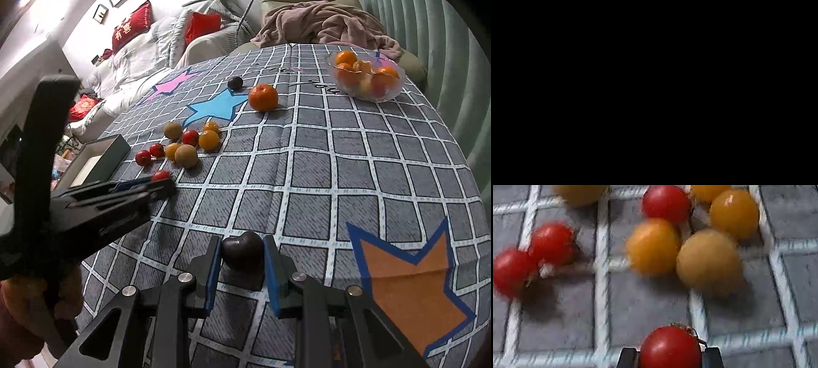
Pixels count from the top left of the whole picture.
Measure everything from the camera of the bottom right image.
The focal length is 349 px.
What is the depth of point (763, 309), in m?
0.139
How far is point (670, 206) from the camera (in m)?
0.151
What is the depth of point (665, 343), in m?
0.111
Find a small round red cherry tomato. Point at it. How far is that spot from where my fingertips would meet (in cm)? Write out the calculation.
Where the fingertips would meet: at (670, 360), depth ≈ 13.1 cm
Small round red cherry tomato: at (671, 358), depth ≈ 10.9 cm
Ahead = object depth - fingertip depth = 10.9 - 13.1 = -2.2 cm
Right of the fingertips ≈ 0.0 cm
Down from the fingertips ≈ -0.6 cm
Straight-line distance = √(ahead² + right² + down²) = √((-2.2)² + 0.0² + (-0.6)²) = 2.3 cm
